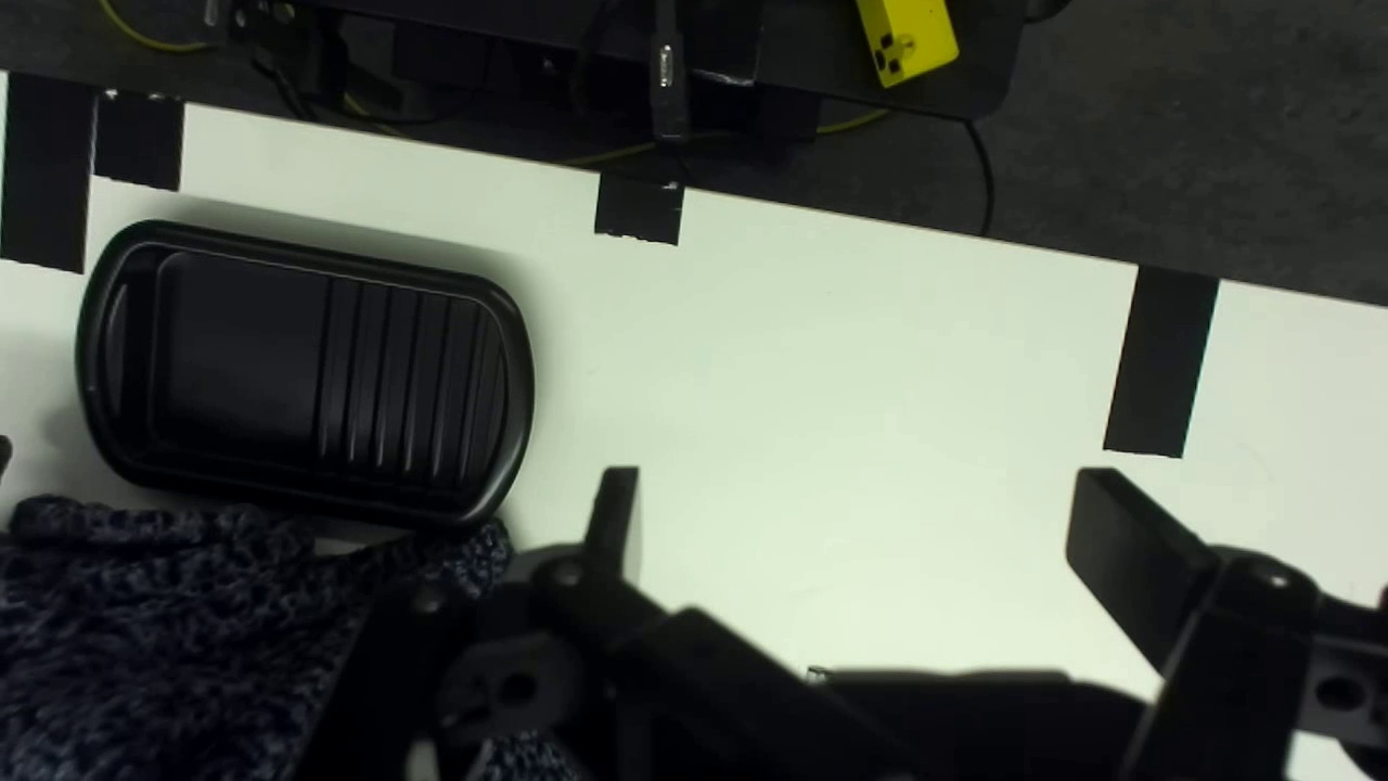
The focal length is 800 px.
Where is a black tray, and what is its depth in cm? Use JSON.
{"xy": [306, 378], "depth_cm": 48.0}
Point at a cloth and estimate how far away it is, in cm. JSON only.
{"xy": [180, 619], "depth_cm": 38.7}
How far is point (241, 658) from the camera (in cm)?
39.9
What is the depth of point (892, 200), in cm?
123.3
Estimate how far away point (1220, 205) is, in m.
1.236
